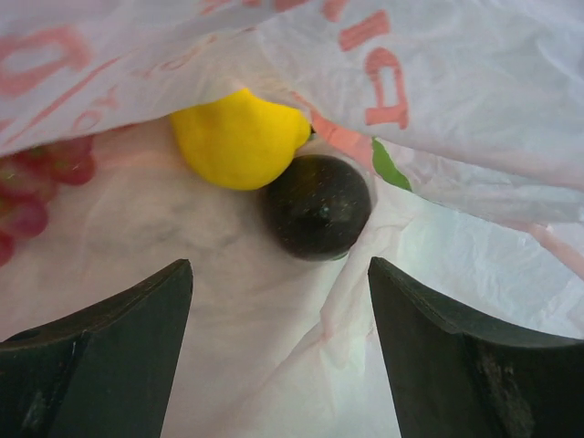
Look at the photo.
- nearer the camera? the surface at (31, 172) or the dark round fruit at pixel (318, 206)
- The surface at (31, 172) sits closer.
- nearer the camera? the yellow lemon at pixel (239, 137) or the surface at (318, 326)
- The yellow lemon at pixel (239, 137) sits closer.
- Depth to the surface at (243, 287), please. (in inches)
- Around 8.8 inches.
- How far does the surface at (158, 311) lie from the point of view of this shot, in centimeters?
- I'd say 11.2 centimeters.
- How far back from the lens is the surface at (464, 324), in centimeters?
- It's 8.1 centimeters away.
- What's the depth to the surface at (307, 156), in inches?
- Roughly 8.2 inches.
